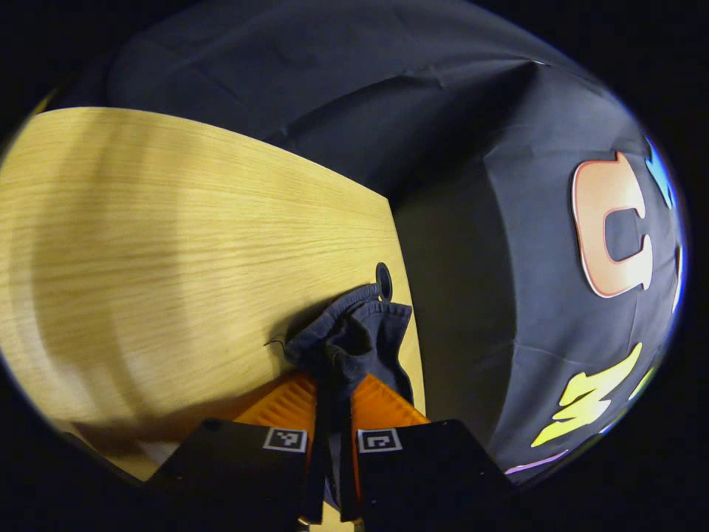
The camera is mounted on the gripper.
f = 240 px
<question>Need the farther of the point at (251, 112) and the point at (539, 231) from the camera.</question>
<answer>Probably the point at (251, 112).</answer>
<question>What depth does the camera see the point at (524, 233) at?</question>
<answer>It's 0.288 meters away.</answer>
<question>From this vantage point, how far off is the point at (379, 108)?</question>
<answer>That's 0.385 meters.</answer>
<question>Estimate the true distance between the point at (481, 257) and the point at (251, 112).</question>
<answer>0.542 meters</answer>
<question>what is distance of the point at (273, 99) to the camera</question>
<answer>The depth is 0.344 meters.</answer>
